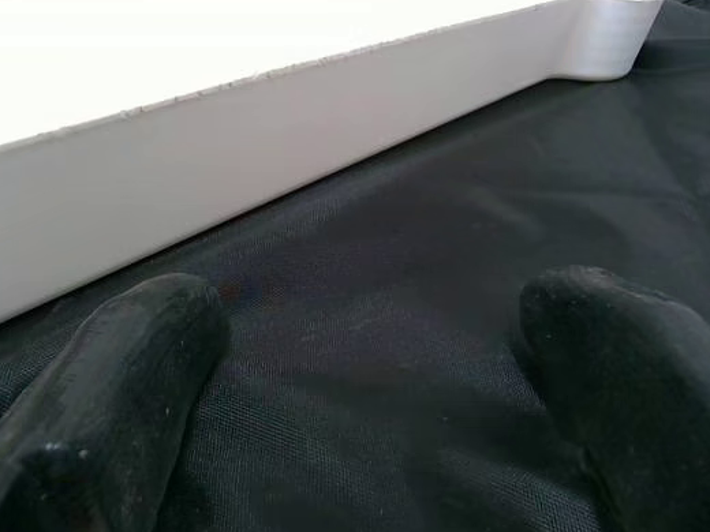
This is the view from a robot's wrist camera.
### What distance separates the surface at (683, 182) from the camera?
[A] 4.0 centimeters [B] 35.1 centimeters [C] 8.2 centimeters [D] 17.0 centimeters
[D]

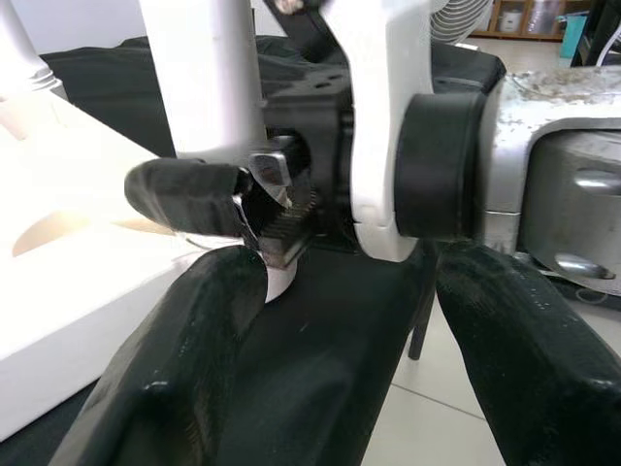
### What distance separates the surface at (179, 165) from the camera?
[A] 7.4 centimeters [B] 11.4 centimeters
[B]

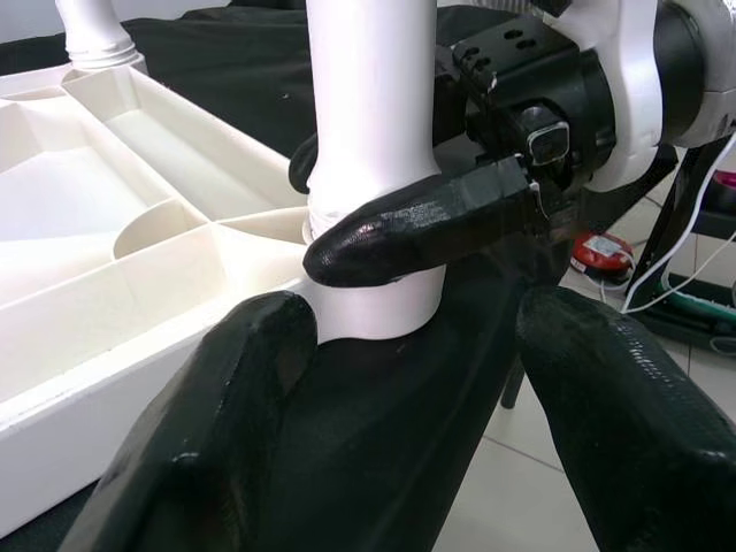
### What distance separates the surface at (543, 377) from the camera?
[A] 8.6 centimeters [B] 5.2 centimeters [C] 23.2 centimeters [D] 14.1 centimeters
[A]

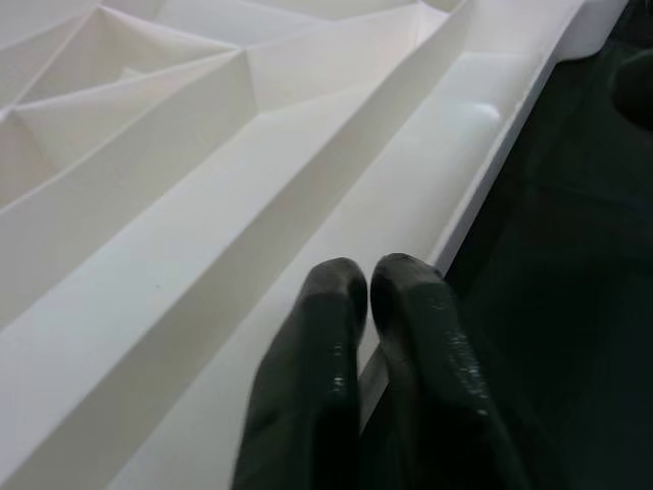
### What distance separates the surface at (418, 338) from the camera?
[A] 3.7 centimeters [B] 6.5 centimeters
[B]

